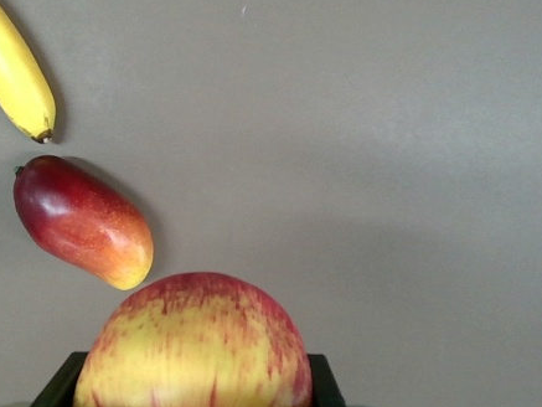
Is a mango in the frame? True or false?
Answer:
True
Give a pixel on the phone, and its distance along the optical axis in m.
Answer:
I can't spot any phone.
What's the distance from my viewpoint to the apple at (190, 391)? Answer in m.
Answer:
~0.112 m
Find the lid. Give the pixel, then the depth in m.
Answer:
I don't see the lid anywhere in the frame.
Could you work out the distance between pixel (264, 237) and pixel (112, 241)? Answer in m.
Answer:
~0.130 m
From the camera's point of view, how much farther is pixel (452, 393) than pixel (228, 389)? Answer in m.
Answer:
~0.355 m
